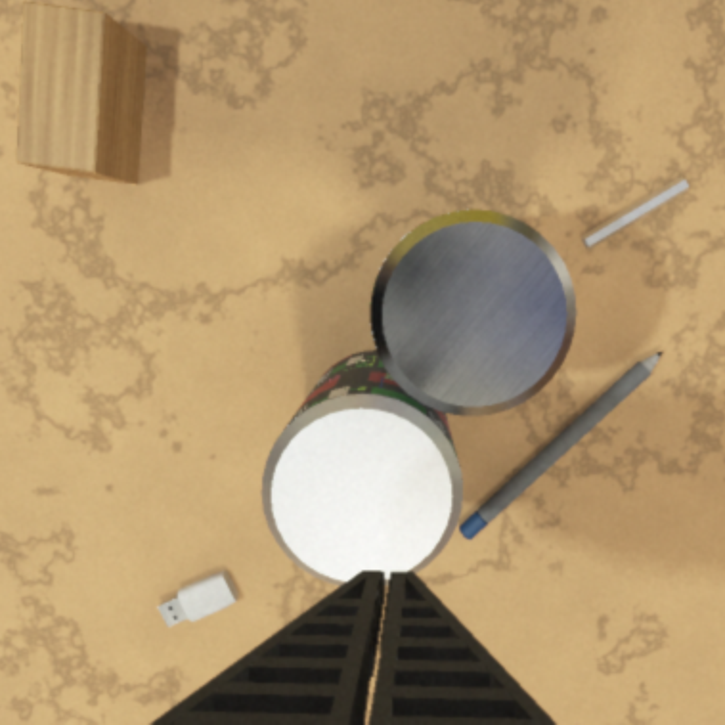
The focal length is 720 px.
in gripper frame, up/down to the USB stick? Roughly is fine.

Down by 10 cm.

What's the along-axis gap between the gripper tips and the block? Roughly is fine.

14 cm.

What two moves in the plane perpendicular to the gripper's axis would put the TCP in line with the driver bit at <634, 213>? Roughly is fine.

Right by 10 cm, up by 9 cm.

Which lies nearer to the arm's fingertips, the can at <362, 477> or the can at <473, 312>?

The can at <362, 477>.

